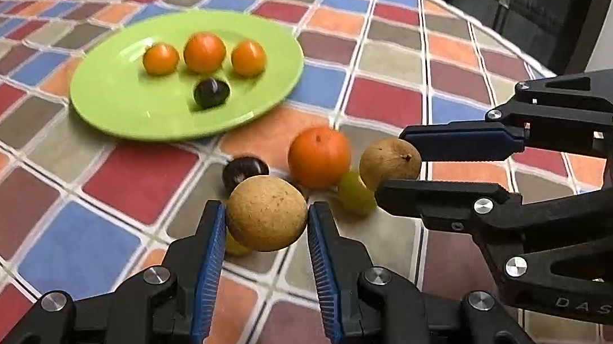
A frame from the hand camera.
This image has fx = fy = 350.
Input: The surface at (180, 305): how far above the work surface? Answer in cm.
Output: It's 9.7cm up.
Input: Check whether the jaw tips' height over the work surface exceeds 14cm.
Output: Nope.
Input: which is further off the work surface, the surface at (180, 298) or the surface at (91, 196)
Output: The surface at (180, 298) is higher.
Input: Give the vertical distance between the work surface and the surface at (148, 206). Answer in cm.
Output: It's 0.0cm up.
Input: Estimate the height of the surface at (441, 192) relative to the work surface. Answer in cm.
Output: It's 8.1cm up.
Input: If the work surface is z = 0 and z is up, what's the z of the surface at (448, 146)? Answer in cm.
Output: It's 7.7cm up.
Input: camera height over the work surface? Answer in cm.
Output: It's 17.7cm up.
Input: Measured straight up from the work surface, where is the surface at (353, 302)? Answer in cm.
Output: Its height is 9.6cm.
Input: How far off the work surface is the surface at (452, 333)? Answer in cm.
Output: It's 9.9cm up.
